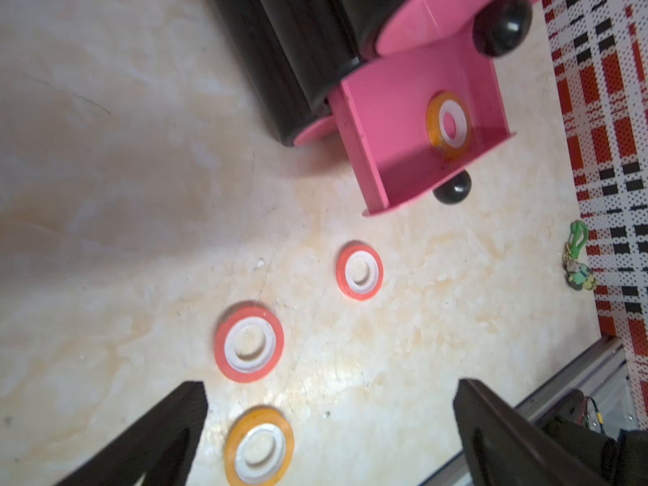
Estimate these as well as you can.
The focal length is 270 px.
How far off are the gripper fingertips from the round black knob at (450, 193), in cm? Around 18.3 centimetres, I'd say.
